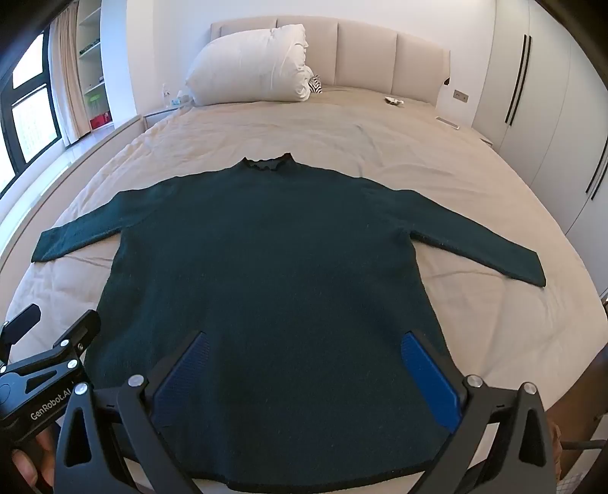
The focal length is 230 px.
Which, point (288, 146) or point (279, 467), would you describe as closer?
point (279, 467)

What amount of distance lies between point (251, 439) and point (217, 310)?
14.5 centimetres

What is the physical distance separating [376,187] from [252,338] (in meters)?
0.361

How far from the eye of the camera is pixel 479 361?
8.69 inches

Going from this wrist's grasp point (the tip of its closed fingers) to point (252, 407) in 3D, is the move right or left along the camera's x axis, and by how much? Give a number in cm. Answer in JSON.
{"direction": "left", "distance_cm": 5.2}

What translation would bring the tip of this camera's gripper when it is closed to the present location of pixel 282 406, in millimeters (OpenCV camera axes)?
(-23, 96, 63)

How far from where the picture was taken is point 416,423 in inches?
7.05

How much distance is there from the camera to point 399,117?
90.7 cm

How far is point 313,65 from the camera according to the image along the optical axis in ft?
4.485

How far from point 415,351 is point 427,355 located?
1.1cm

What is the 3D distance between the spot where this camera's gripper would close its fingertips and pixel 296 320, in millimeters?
126

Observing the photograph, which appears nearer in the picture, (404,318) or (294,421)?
(294,421)

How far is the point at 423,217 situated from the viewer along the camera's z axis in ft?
1.228

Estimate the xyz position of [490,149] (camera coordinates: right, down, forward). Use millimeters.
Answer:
(994, -625, 859)

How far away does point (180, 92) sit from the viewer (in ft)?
4.630

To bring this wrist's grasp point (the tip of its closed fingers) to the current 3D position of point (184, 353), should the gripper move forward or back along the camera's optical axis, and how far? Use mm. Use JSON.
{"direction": "back", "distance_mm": 37}

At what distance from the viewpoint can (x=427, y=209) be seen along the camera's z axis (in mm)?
390

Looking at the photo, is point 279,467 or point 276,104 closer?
point 279,467

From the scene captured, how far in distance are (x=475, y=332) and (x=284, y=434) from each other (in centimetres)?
26.5

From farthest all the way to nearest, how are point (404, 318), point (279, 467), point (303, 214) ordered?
point (303, 214), point (404, 318), point (279, 467)

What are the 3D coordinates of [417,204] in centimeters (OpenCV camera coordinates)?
(21.1, -11.6, 40.0)

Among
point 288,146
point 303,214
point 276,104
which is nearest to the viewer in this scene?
point 303,214

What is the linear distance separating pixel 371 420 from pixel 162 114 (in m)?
2.159

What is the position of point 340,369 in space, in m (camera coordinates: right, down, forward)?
(0.035, 0.105, 0.219)

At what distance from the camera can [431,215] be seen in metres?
0.380

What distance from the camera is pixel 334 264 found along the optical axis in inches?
12.04

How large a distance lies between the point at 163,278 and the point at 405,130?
954 mm
